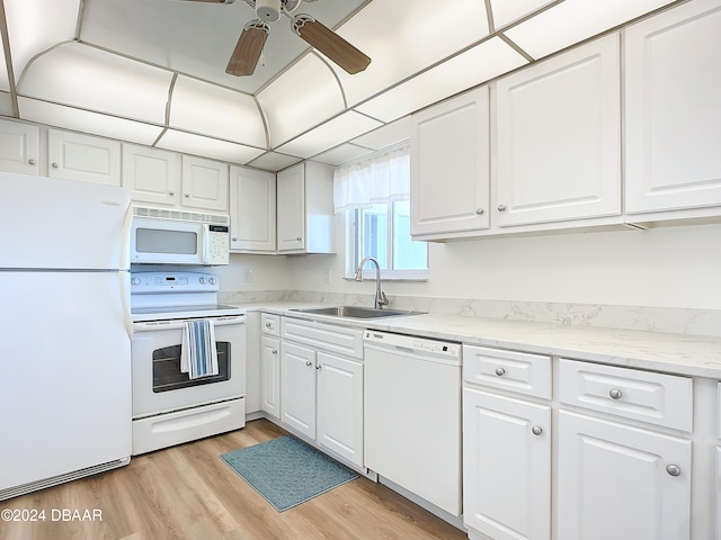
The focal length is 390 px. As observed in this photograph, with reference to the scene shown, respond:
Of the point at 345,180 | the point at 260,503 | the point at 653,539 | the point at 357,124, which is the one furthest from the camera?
the point at 345,180

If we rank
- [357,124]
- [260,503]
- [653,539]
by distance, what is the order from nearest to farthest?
1. [653,539]
2. [260,503]
3. [357,124]

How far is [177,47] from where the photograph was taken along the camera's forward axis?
212cm

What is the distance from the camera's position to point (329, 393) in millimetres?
2328

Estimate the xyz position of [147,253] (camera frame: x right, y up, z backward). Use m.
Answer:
(-1.53, 0.12, -2.77)

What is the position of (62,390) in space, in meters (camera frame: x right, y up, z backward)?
(-1.61, -0.65, -2.09)

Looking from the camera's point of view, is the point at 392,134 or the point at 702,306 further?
the point at 392,134

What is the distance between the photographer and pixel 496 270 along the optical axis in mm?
2236

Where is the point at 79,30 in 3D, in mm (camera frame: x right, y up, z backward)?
(-1415, 1205, -1948)

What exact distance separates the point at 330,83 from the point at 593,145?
4.72ft

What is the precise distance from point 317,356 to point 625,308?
5.44ft

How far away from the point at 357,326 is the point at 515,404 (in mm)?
922

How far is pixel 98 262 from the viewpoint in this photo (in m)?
2.19

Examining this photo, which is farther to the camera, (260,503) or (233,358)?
(233,358)

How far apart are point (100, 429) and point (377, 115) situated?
7.97 ft

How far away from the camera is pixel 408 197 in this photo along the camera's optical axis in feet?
9.04

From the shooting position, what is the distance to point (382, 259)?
3037 millimetres

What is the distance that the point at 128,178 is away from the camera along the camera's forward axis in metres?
2.78

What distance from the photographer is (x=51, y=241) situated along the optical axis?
2051 mm

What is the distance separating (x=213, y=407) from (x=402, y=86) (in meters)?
2.41

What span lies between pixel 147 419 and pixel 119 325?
2.12 ft

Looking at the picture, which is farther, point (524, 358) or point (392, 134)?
point (392, 134)

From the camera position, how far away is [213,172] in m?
3.19
